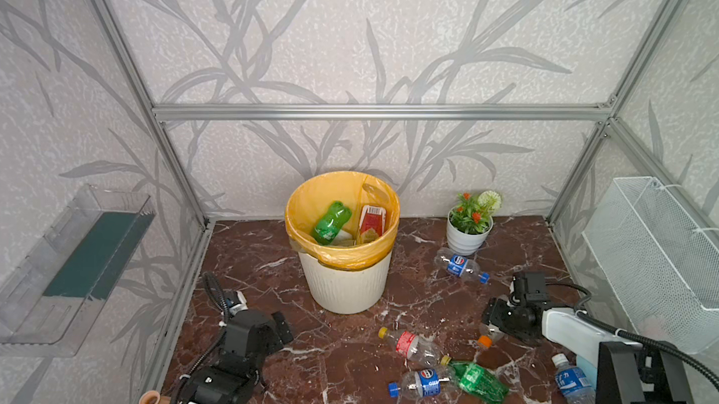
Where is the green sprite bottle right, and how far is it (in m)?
(479, 380), 0.859 m
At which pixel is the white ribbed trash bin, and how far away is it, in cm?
(335, 290), 90.4 cm
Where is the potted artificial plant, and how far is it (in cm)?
(470, 222), 103.6 cm
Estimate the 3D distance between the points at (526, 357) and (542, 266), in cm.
31.7
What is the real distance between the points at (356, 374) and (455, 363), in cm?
24.8
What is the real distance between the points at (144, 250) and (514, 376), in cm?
99.4
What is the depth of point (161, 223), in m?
1.04
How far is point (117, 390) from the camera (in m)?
0.86
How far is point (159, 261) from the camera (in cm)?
103.3
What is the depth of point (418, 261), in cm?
112.0
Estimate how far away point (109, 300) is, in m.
0.66
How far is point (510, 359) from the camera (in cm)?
92.4
